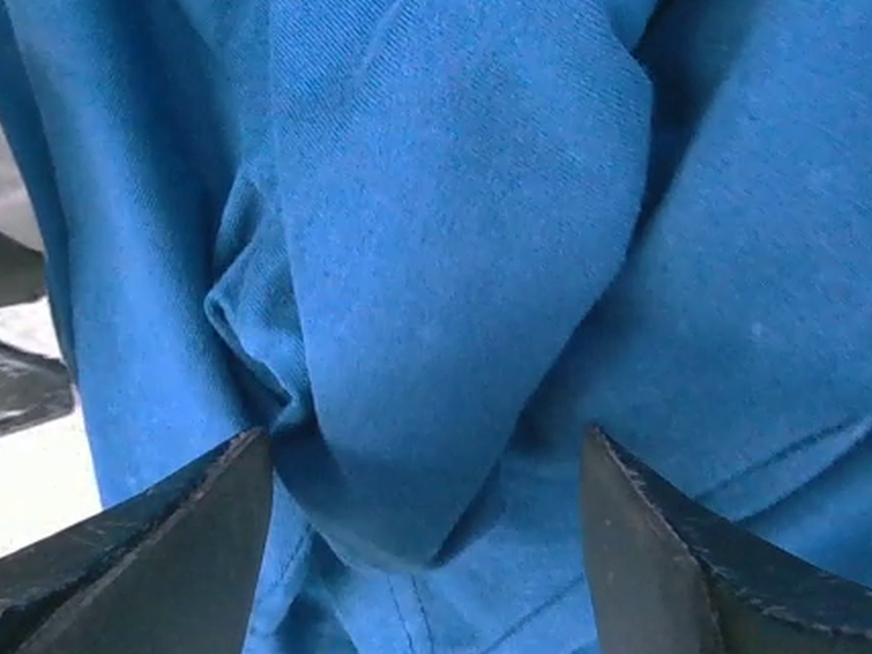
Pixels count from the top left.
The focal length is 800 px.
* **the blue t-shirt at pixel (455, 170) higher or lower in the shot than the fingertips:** higher
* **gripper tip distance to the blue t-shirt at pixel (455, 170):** 54 millimeters
